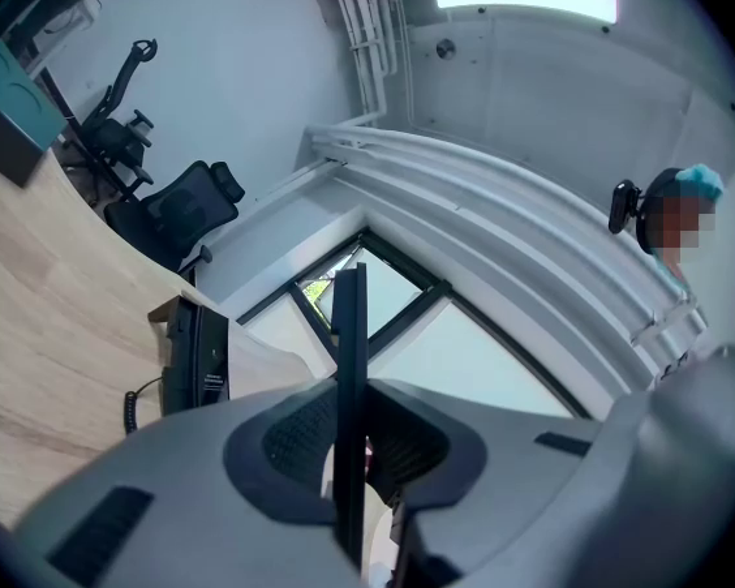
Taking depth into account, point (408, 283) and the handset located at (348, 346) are 144.2 centimeters apart.
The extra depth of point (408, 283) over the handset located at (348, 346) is 140.0 centimeters.
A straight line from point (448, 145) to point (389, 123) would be 158.3 centimeters long.
